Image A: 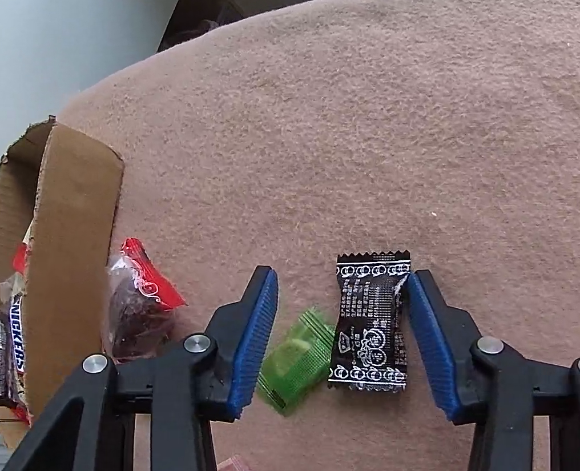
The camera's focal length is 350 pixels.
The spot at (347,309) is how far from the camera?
Roughly 126 mm from the viewpoint.
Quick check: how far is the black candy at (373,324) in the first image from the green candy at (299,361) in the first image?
approx 35 mm
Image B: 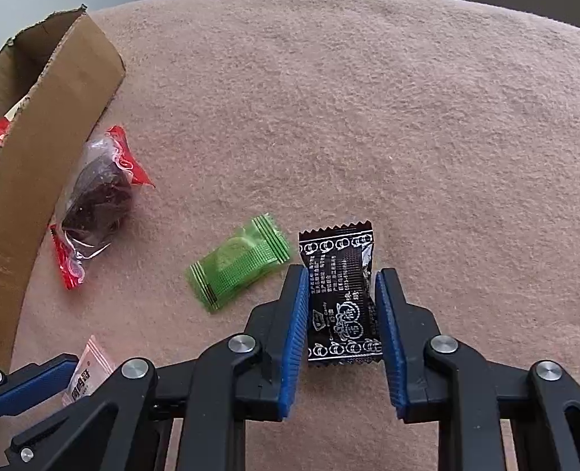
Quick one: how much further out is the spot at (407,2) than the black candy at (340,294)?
Roughly 54 mm farther from the camera.
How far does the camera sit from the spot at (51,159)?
I'd estimate 185 mm.
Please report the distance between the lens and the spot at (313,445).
121 mm.
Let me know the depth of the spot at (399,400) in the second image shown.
69 mm from the camera.
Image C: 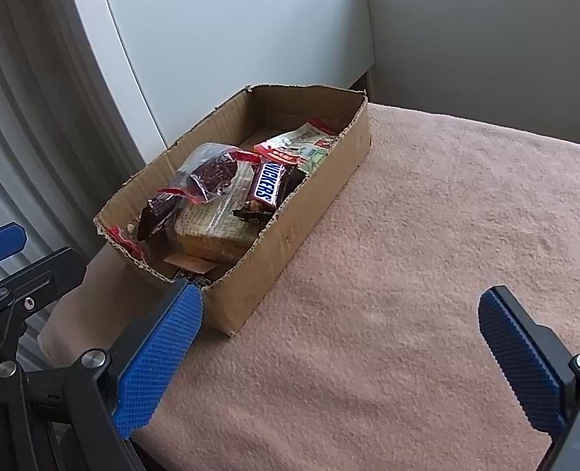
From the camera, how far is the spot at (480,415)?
171 mm, roughly.
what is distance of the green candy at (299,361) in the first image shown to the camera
Depth: 135 mm.
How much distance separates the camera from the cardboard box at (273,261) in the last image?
Roughly 262 mm from the viewpoint.
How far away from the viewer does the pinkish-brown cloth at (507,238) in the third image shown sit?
It's about 248 mm away.
